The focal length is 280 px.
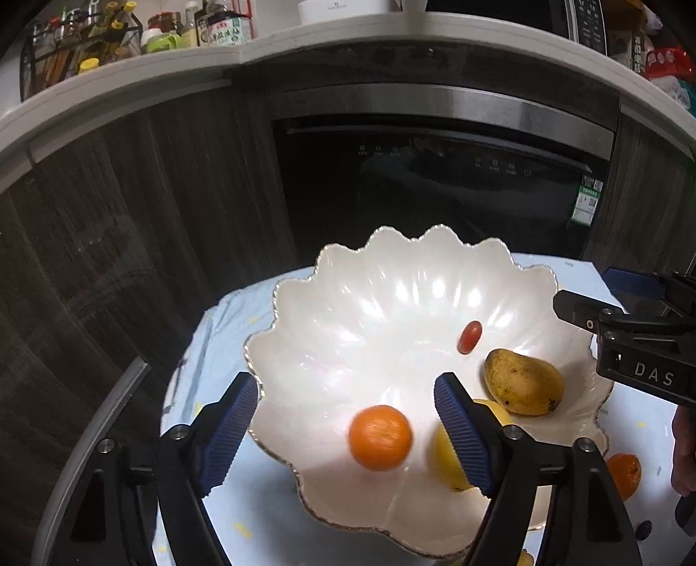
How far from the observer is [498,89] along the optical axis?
0.287m

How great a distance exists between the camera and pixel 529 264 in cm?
33.3

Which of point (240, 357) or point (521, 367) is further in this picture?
point (240, 357)

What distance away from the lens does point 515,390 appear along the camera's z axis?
17.5cm

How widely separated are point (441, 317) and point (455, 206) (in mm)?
249

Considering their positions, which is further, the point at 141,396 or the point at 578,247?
the point at 578,247

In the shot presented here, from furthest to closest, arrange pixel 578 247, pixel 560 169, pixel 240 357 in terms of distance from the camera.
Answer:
pixel 578 247 > pixel 560 169 > pixel 240 357

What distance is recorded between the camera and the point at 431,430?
188mm

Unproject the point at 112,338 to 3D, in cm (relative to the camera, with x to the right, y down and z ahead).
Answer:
(-32.0, 6.8, 27.6)

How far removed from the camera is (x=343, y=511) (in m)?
0.111

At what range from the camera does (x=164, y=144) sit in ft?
0.983

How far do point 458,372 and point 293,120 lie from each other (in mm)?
464

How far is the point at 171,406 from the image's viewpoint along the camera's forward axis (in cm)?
21.0

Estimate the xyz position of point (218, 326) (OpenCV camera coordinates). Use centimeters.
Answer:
(-14.3, 4.6, 28.4)

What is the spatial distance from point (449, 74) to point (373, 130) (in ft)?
0.511

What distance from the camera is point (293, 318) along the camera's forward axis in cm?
22.6

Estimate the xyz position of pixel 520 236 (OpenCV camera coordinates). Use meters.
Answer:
(0.299, -0.085, 0.419)

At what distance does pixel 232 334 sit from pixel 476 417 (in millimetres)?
258

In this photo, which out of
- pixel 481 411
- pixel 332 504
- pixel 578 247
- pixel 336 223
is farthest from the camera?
pixel 336 223

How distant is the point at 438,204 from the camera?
450 millimetres

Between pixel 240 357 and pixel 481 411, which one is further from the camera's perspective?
pixel 240 357

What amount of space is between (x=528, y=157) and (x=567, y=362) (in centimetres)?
31.0

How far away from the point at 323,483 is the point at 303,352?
11.0cm
